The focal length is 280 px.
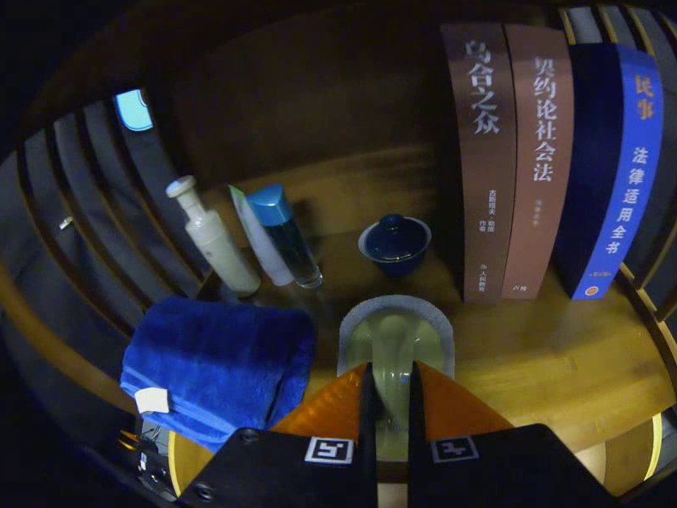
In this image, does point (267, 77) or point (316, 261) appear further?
point (316, 261)

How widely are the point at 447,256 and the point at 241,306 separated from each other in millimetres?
226

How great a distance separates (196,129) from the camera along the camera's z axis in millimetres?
320

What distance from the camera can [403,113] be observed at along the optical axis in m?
0.266

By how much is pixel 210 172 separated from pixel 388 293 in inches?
12.60

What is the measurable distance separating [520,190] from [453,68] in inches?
3.84

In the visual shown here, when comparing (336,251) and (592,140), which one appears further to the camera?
(336,251)

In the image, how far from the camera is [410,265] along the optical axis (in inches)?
10.57

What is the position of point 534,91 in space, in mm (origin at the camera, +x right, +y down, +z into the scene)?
(99, -104, 97)

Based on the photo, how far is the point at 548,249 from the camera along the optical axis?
171 mm

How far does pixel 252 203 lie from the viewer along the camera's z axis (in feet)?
0.835

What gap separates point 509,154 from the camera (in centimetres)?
13.1

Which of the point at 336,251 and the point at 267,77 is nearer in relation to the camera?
the point at 267,77

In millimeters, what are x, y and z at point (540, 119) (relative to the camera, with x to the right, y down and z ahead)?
(108, -89, 108)

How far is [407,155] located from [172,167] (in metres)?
0.324

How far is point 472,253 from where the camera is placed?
19.6 cm

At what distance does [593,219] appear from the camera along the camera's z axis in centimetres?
14.1

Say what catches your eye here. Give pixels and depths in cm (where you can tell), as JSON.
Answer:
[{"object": "blue book", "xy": [613, 175], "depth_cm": 10.4}, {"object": "clear bottle", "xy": [287, 236]}, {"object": "wooden countertop", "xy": [548, 362], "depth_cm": 16.1}, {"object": "small dark blue lidded bowl", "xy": [395, 245], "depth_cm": 26.9}, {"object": "cream bottle", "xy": [213, 236], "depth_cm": 29.4}, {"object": "folded blue towel", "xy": [217, 366], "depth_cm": 19.5}]
